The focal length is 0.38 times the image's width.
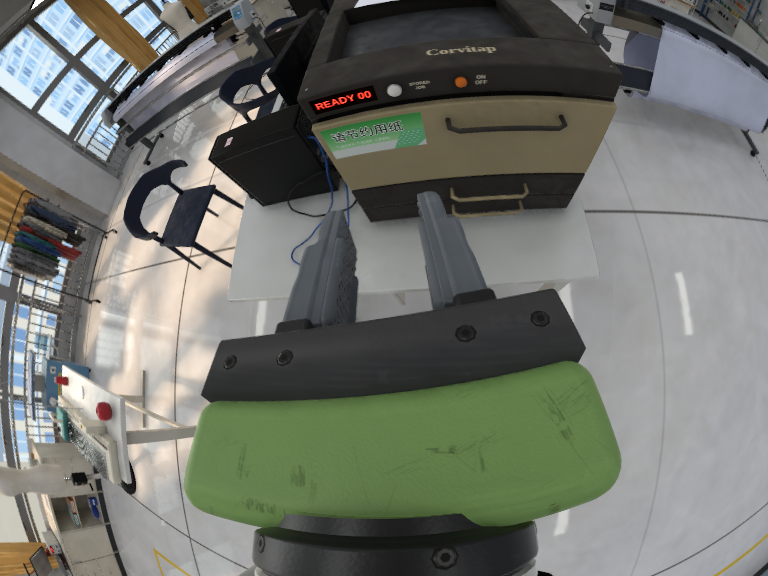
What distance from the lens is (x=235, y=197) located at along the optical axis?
6.717 feet

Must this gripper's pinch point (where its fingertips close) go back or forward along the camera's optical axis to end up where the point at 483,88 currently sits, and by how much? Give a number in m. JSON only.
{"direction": "forward", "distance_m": 0.214}

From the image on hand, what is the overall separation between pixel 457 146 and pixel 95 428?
1.776 metres

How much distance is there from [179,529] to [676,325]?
151.83 inches

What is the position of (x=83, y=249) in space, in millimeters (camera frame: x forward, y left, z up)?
(2686, 4518, 579)

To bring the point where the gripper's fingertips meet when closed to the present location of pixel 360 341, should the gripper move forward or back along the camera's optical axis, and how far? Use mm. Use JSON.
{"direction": "back", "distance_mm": 83}

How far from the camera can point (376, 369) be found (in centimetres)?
6.0

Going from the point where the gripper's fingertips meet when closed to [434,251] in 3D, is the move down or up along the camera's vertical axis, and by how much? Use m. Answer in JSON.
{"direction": "down", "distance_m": 0.021}

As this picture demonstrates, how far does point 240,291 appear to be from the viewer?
845 millimetres

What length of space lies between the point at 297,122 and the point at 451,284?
26.69 inches

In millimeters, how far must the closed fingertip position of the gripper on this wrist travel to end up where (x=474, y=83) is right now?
374

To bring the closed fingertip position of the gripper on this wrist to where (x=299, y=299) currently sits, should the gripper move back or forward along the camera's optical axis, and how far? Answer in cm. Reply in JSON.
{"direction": "back", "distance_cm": 5.3}

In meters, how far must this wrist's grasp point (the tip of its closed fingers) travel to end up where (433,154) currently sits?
0.430

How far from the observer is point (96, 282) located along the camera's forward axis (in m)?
2.575

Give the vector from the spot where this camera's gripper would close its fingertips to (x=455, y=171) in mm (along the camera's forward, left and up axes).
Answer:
(405, -146, 206)

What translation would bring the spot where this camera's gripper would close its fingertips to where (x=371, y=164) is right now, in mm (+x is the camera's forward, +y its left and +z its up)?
(391, 25, 210)

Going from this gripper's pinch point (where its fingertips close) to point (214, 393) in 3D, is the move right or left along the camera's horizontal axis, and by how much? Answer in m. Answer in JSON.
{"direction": "left", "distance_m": 0.044}

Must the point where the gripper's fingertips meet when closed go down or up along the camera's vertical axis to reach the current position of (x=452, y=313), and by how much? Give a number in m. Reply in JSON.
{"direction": "down", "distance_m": 0.039}

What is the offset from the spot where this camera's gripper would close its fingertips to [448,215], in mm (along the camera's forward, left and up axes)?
(588, -169, 157)

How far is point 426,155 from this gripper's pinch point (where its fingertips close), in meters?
0.430
